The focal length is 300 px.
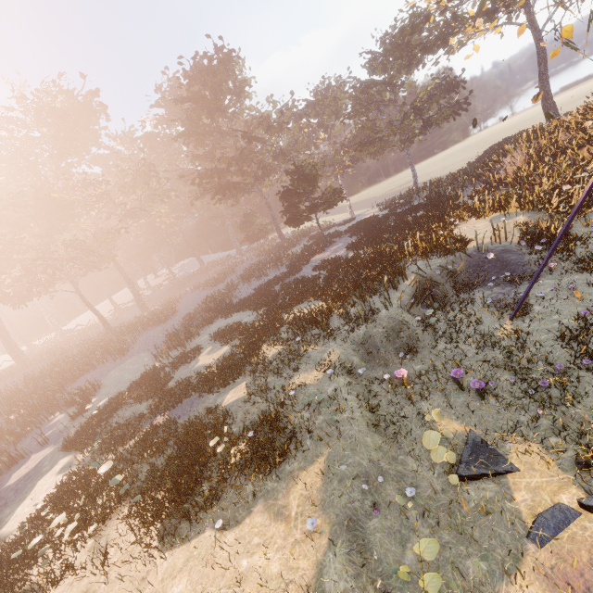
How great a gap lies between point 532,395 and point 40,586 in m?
14.3

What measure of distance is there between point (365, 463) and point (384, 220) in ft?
85.0

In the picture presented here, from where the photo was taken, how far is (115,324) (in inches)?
2024

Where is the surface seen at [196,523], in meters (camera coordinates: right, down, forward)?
(-2.71, 6.18, 8.05)

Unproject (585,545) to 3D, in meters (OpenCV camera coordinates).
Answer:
(4.95, 4.27, 5.09)

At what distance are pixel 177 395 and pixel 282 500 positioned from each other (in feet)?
35.7

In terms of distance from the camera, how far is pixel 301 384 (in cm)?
1151

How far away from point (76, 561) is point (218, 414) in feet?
18.5

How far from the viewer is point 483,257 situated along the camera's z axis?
46.2 ft

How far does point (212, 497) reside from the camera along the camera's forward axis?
8219mm

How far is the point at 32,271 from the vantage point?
34.5 meters

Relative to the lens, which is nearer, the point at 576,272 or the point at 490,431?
the point at 490,431

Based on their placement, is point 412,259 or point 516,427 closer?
point 516,427

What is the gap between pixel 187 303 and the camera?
4469cm

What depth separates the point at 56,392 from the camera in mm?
26562

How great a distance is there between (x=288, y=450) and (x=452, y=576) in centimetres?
455

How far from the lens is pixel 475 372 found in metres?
9.23

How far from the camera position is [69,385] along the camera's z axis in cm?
2922

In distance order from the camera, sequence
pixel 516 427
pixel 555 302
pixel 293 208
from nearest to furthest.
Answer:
pixel 516 427
pixel 555 302
pixel 293 208

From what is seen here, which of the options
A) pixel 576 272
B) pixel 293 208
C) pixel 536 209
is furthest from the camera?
pixel 293 208

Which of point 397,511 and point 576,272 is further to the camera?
point 576,272

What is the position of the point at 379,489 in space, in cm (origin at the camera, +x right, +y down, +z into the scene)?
(199, 464, 713)

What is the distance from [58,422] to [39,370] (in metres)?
19.7
